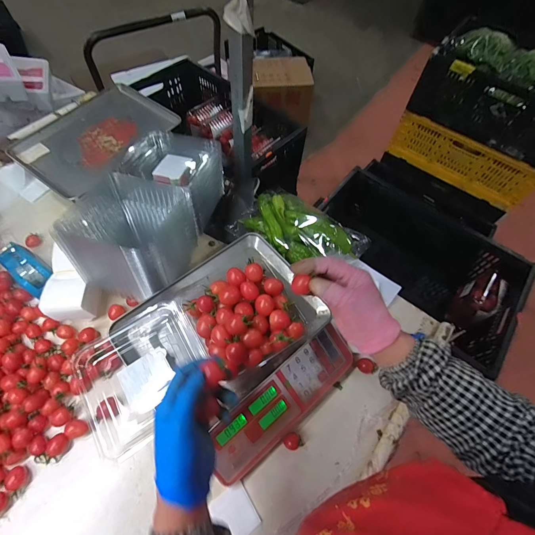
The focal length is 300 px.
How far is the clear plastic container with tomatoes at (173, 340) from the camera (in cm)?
48.2
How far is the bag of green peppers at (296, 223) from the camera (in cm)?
68.1
